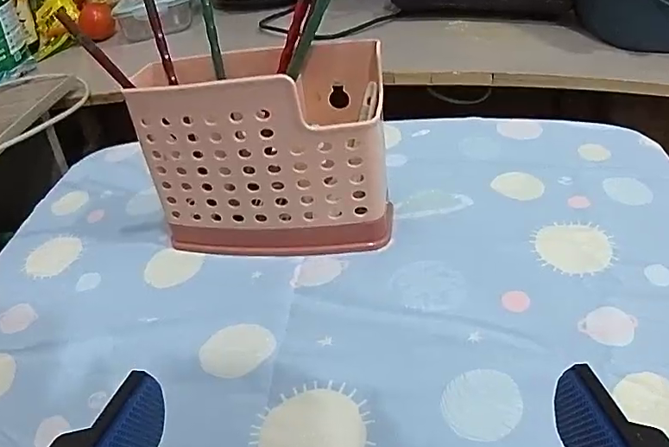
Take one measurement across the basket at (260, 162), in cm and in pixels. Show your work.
True size ≈ 15.8 cm
Edges: (250, 50), (266, 254)
Size in pixels = sqrt((266 - 250)^2 + (254 - 50)^2) = 205 px
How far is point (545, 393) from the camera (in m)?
0.289
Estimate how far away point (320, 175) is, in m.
0.373
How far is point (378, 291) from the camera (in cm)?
37.0
